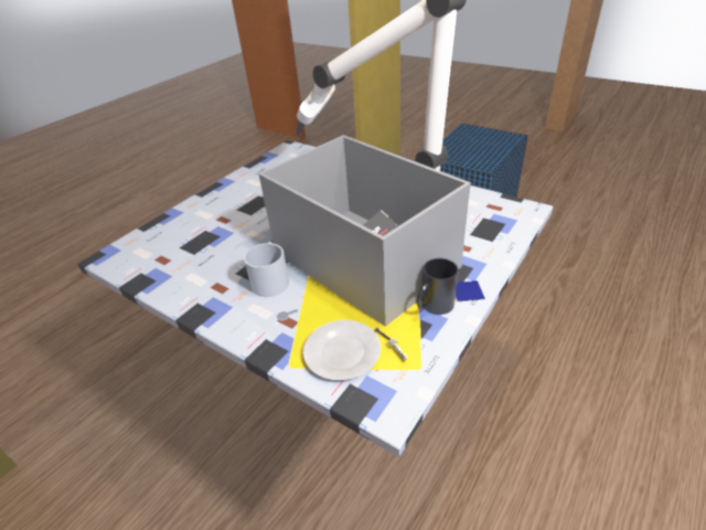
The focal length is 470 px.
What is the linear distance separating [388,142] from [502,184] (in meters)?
0.663

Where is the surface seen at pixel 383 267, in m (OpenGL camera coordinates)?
(0.056, -0.005, -0.855)

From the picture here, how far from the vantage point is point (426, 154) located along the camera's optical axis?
1124mm

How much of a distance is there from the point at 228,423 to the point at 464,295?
121.4 centimetres

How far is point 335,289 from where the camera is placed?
40.63 inches

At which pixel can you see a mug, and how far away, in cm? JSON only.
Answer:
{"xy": [269, 275], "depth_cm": 100.8}

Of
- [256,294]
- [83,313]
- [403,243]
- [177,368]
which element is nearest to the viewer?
[403,243]

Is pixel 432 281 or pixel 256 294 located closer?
pixel 432 281

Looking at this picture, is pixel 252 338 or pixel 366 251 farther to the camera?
pixel 252 338

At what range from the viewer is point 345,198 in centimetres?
126.6

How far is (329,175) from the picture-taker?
1.184 m

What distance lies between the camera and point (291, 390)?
85.9 centimetres

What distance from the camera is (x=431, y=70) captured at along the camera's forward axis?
3.313ft

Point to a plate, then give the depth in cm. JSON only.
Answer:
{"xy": [342, 350], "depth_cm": 90.5}

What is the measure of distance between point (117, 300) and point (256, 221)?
4.937 feet

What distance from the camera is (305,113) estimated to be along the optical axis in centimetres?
126.8

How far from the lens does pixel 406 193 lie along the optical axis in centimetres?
109.2

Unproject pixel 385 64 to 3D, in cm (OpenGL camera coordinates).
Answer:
(16.3, 100.1, -232.7)

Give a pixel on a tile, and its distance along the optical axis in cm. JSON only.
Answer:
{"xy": [469, 292], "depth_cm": 101.2}

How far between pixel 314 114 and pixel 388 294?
2.047ft
